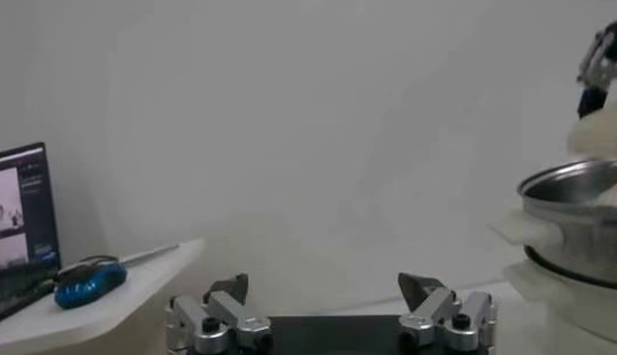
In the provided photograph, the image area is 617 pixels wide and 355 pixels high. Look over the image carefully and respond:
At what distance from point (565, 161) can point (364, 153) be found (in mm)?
353

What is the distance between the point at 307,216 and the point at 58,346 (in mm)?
454

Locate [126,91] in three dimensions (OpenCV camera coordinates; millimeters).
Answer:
(-356, -168, 740)

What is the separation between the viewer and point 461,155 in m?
0.69

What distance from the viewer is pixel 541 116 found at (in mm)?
664

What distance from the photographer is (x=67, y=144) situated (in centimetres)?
76.6

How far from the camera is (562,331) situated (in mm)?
390

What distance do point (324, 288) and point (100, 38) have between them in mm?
656

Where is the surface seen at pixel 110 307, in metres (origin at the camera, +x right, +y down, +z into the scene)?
(-0.210, 0.138, 0.391)

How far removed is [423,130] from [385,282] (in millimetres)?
295

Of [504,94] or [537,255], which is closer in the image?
[537,255]

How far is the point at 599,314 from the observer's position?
334mm

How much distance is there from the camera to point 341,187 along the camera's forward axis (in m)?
0.71

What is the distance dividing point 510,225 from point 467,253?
0.33 metres

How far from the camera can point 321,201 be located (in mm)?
721

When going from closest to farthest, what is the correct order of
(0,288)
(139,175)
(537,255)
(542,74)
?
(537,255) → (0,288) → (542,74) → (139,175)

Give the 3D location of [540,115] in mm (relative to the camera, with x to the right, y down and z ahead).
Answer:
(406, -108, 664)

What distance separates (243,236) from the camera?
2.443 feet

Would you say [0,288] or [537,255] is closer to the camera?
[537,255]

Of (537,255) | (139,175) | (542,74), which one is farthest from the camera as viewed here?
(139,175)

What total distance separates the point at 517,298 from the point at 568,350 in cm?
24.6

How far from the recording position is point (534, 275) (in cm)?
39.5

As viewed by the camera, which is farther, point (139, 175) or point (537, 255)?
point (139, 175)
